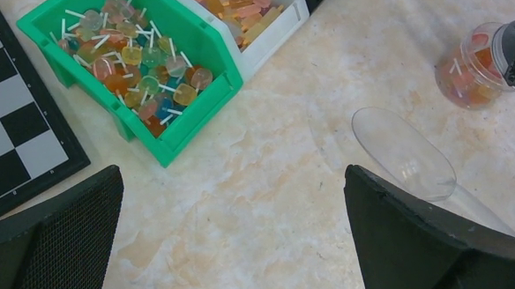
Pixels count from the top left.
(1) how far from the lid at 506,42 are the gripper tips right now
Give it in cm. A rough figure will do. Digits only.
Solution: 38
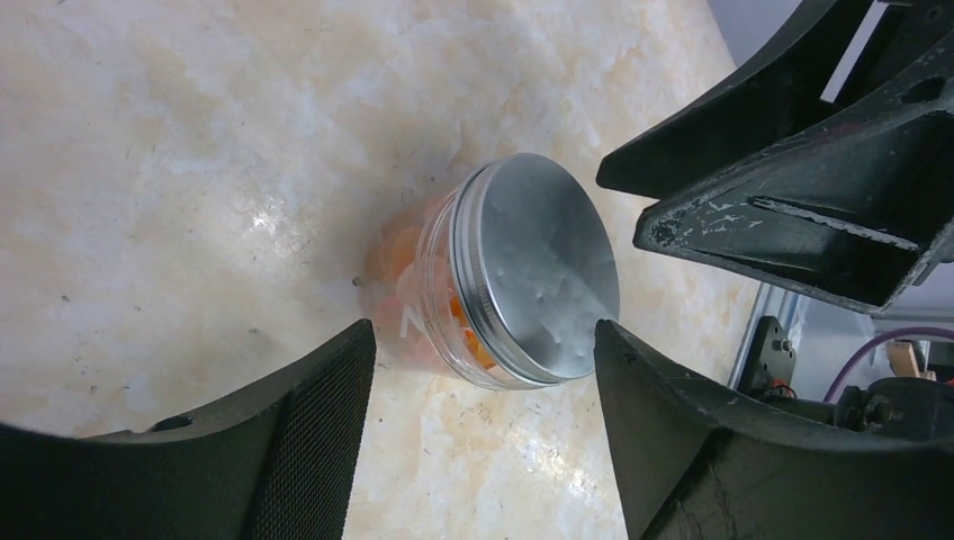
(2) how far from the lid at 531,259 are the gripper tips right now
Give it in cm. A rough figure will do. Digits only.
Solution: 3
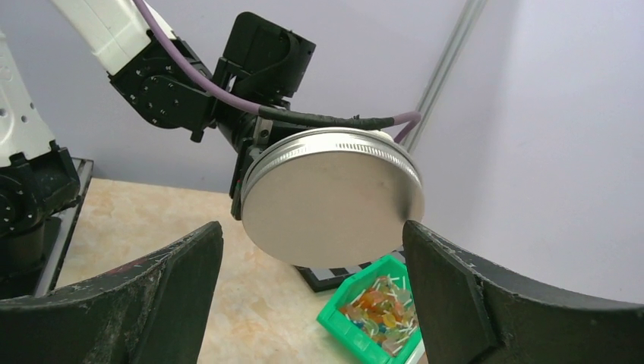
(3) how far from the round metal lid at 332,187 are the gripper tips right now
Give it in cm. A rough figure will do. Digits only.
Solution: 2
